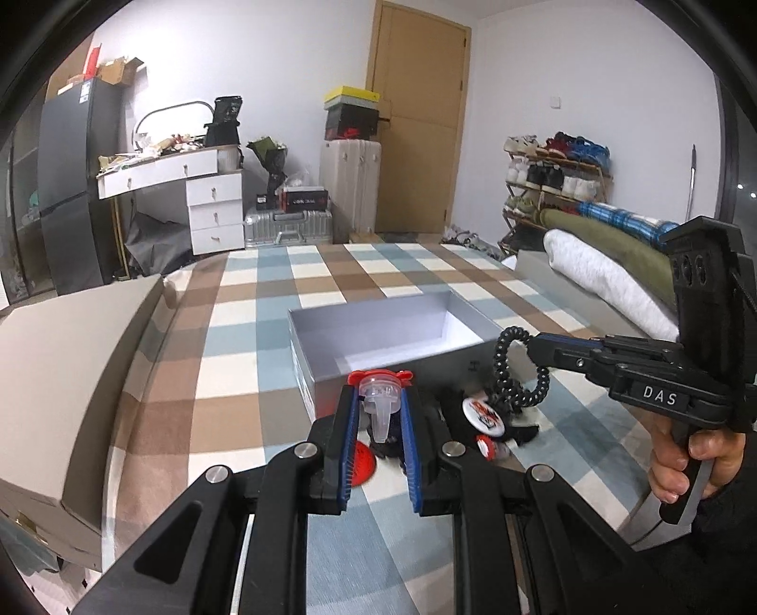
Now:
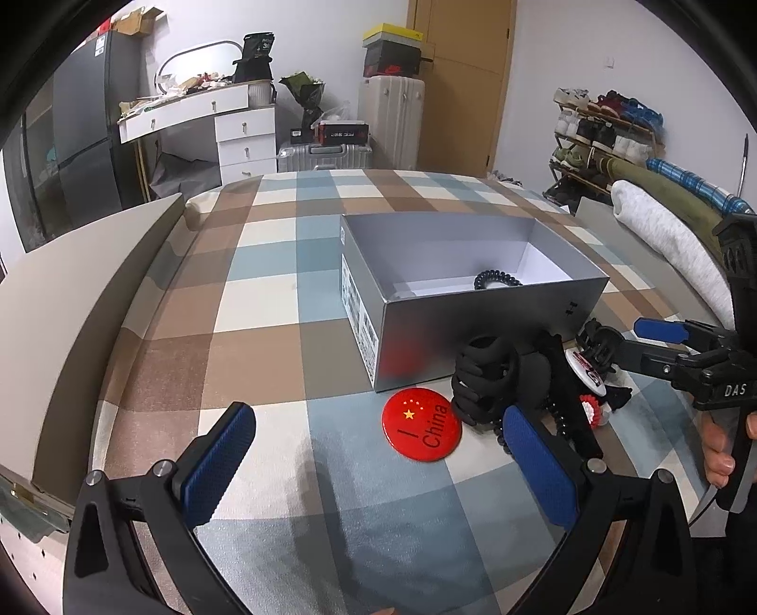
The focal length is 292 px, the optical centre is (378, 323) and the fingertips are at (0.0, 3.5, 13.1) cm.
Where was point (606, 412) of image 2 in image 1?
[511, 447]
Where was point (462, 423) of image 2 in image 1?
[376, 459]
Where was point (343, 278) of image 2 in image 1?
[292, 355]
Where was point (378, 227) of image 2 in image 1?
[317, 316]
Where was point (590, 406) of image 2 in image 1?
[485, 444]
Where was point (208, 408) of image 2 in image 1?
[194, 453]
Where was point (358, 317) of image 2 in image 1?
[303, 387]
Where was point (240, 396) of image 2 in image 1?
[217, 444]
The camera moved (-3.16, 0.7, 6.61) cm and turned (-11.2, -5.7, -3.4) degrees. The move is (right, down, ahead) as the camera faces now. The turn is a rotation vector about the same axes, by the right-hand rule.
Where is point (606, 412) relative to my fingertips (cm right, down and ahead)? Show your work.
Match in image 1: (511, 447)
Lens distortion: too large to triangulate
Estimated depth: about 14.8 cm
Right of the camera: about 15.6 cm
Down from the camera: about 6.1 cm
From the fingertips = (right, down, depth) - fingertips = (15.6, 6.1, 14.8) - (0.0, 3.5, 13.1) = (15.6, 2.6, 1.7) cm
Would the fingertips close on that exact spot? no
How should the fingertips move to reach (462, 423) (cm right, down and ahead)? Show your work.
Match in image 1: (376, 459)
Lens distortion: too large to triangulate
Estimated depth: about 15.1 cm
Right of the camera: about 4.6 cm
Down from the camera: about 5.6 cm
From the fingertips = (right, down, depth) - fingertips = (4.6, 5.6, 15.1) - (0.0, 3.5, 13.1) = (4.6, 2.1, 2.0) cm
Would the fingertips close on that exact spot? no
